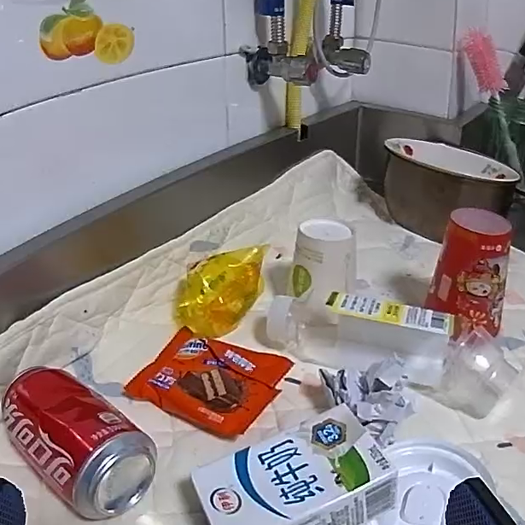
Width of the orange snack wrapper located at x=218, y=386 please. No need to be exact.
97 mm
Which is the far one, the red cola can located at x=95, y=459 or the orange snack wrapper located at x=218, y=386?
the orange snack wrapper
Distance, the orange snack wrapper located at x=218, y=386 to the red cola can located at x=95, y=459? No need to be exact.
130 mm
